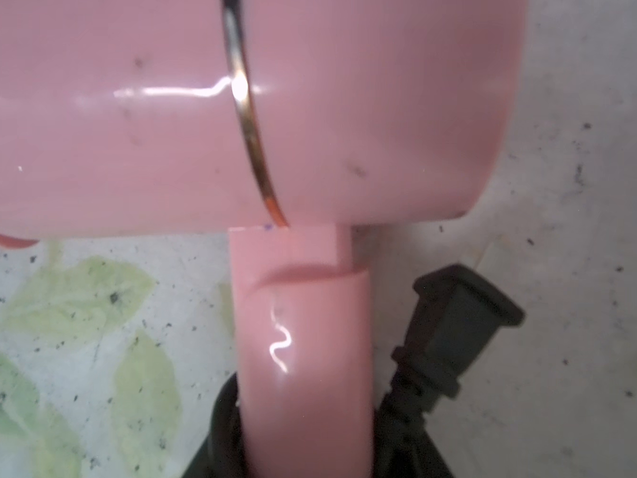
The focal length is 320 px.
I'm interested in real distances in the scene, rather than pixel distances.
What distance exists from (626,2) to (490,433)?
0.139 meters

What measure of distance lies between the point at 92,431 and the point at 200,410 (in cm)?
4.0

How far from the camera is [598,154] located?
106 millimetres

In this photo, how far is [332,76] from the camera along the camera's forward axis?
0.162 ft

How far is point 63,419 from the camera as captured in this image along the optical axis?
11.2 centimetres

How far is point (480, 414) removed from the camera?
10.4 centimetres

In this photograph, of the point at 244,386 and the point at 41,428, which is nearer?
the point at 244,386

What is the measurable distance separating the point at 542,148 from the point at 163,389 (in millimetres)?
150

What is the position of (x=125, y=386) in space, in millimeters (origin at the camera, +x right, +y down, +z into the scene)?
(-68, 48, 111)

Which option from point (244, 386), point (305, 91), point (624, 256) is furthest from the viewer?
point (624, 256)

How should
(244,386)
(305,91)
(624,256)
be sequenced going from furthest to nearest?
1. (624,256)
2. (244,386)
3. (305,91)

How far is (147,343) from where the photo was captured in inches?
4.39

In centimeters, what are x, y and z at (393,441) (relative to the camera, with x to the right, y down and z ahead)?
(1.8, 4.6, 7.9)

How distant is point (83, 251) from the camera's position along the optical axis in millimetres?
114

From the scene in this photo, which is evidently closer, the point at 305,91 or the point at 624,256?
the point at 305,91

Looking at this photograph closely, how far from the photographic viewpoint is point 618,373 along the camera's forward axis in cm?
10.3

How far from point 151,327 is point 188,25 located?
9.5 centimetres

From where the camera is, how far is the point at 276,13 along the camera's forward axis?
1.87 inches

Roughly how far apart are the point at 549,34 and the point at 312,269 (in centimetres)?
11.3

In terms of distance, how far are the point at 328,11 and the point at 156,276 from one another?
0.322ft

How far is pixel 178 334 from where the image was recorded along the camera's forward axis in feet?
0.364

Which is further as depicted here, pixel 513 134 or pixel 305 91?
pixel 513 134

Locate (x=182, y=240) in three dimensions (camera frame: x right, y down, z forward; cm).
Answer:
(-4.8, 0.1, 11.2)
